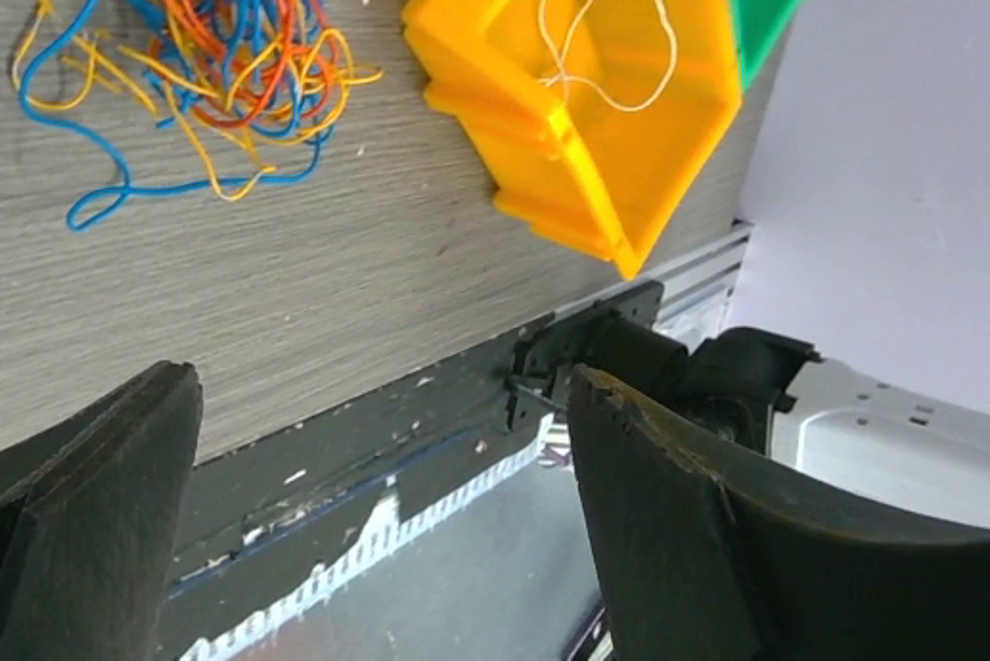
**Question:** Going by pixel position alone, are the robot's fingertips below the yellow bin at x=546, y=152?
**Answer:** yes

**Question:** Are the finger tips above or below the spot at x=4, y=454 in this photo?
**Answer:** above

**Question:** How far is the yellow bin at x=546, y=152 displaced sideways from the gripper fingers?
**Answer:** 6.3 centimeters to the right

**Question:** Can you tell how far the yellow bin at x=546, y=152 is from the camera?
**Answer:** 29.7 centimeters

